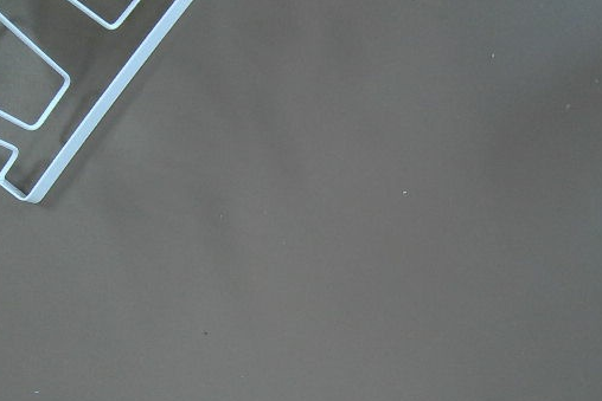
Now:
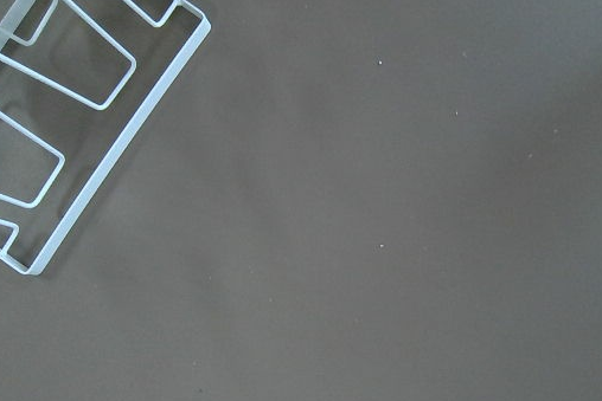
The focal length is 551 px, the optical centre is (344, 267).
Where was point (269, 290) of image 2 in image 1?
[283, 233]
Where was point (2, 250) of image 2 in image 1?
[0, 174]
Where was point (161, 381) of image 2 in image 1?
[164, 322]
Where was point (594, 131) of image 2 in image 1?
out of view
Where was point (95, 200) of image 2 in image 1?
[101, 126]
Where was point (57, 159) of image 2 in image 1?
[62, 79]
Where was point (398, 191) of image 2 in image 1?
[426, 135]
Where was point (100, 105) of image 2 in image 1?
[110, 24]
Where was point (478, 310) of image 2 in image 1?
[501, 266]
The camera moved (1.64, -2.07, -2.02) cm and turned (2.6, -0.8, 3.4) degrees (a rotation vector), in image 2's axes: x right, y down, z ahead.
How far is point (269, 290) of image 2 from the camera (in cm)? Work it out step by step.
Same point in image 1: (283, 233)
Lens distortion: small
Corrected for the turn = (283, 233) rotated by (-2.6, 0.8, -3.4) degrees = (290, 261)
Shift in y = 261 - 290 = -29 px
Pixels from centre = 261 - 267 = -6 px
Depth = (focal length * move down - pixels from centre * move ahead) / shift = (551 * (-2.07) - (-6) * (-2.02)) / (-29) = (-1140.57 - 12.12) / (-29) = -1152.69 / (-29) = 39.7 cm
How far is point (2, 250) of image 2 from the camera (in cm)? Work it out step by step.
Same point in image 1: (0, 174)
Lens distortion: small
Corrected for the turn = (0, 174) rotated by (-2.6, 0.8, -3.4) degrees = (8, 220)
Shift in y = 220 - 250 = -30 px
Pixels from centre = 220 - 267 = -47 px
Depth = (focal length * move down - pixels from centre * move ahead) / shift = (551 * (-2.07) - (-47) * (-2.02)) / (-30) = (-1140.57 - 94.94) / (-30) = -1235.51 / (-30) = 41.2 cm
